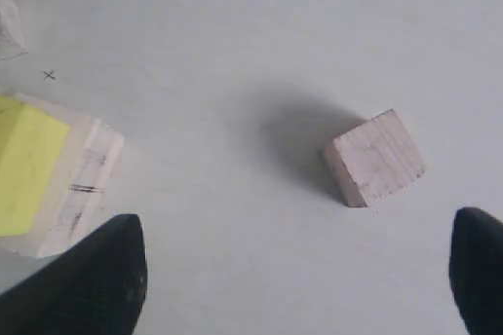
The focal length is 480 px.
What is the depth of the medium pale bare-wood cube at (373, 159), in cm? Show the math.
Physical size ≈ 4.8 cm
Endpoints: (356, 128), (391, 193)
Size in the image = √((391 - 356)² + (193 - 128)²) = 74 px
Depth = focal length · physical size / size in the image = 480 · 4.8 / 74 = 31.1 cm
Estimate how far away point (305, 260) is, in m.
0.350
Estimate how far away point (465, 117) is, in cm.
39.2
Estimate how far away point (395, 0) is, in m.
0.407
